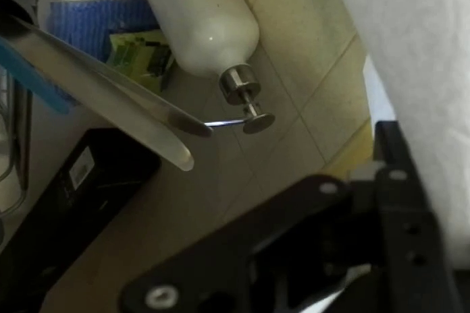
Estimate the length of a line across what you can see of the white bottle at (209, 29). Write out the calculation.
True size ≈ 7.8 cm
Opposite edges: (170, 49), (250, 10)
Size in the image = √((250 − 170)² + (49 − 10)²) = 89 px
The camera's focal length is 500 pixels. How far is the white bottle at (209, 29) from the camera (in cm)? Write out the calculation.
Distance = focal length × true size ÷ size in the image = 500 × 7.8 ÷ 89 = 43.8 cm
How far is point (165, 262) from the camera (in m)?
0.094
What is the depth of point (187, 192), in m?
0.639
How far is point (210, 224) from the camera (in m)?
0.600
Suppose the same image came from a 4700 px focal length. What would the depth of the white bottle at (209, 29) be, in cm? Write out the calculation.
Distance = focal length × true size ÷ size in the image = 4700 × 7.8 ÷ 89 = 411.9 cm
